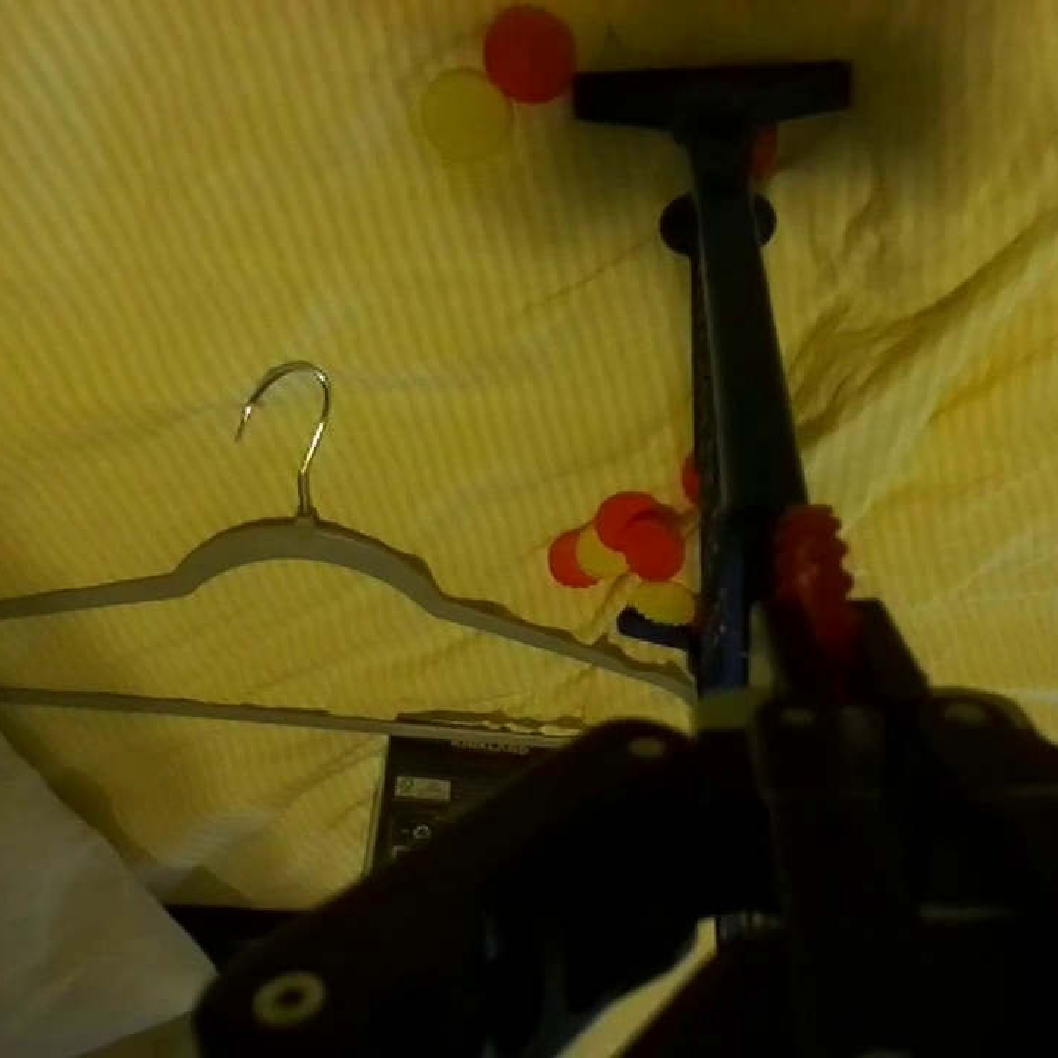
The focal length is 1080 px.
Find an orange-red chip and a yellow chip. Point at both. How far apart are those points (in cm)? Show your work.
Orange-red chip: at (526, 63), depth ~ 37.6 cm
Yellow chip: at (460, 105), depth ~ 38.3 cm
Difference across the image ~ 2.7 cm
Depth difference = 38.3 - 37.6 = 0.7 cm
Distance = sqrt(difference across the image**2 + depth difference**2) = sqrt(2.7**2 + 0.7**2) = 2.8 cm
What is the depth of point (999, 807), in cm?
10.2
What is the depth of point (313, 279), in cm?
42.0
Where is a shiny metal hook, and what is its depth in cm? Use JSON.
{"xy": [297, 365], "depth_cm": 44.1}
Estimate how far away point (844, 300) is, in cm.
43.0
